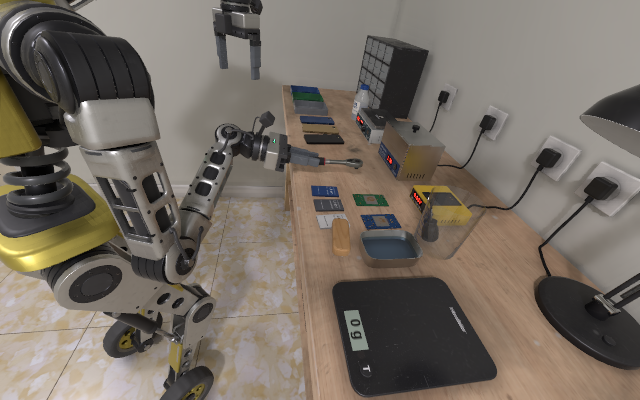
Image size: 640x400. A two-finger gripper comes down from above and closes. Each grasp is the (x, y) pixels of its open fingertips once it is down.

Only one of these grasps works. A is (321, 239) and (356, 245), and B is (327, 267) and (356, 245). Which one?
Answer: A

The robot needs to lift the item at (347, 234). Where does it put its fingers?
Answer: [[325, 240], [352, 244]]

